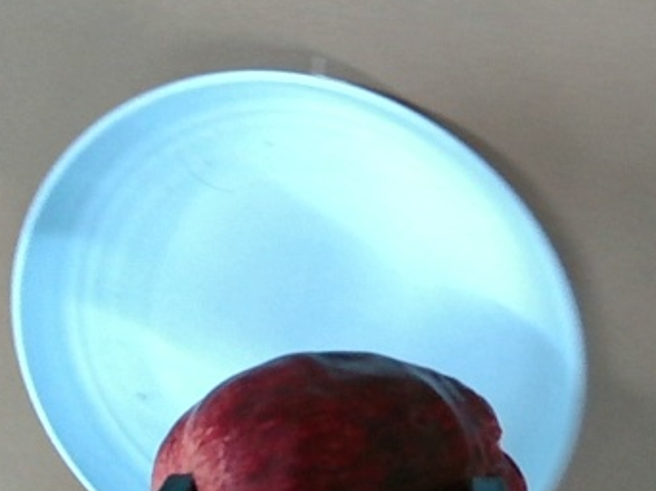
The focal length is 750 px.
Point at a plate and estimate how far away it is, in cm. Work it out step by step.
Pixel: (240, 221)
Endpoints: (12, 299), (572, 296)
Apparent size = √((572 - 12)² + (299 - 296)²) = 560 px
True size ≈ 18.8 cm
Distance = focal length × true size / apparent size = 750 × 18.8 / 560 = 25.2 cm
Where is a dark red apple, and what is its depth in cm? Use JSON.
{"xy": [332, 463], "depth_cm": 14.3}
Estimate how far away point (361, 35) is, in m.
0.23
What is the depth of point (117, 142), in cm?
23.9
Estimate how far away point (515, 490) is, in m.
0.17
